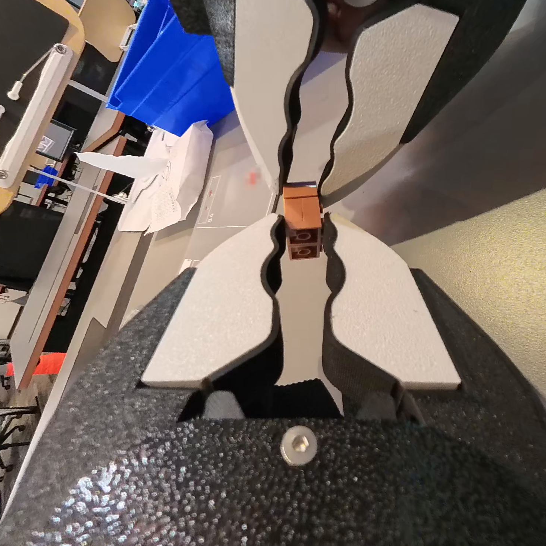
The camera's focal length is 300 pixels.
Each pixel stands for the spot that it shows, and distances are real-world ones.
est. distance the point at column 36, row 98 to the point at column 394, row 104 - 51.3 cm.
the point at column 399, row 104 distance from lens - 9.4 cm.
d(the point at column 399, row 104, the point at column 234, row 152) - 24.7 cm.
estimated depth of the point at column 394, row 104 - 9.4 cm.
camera-to-point at column 36, row 98 distance - 41.6 cm.
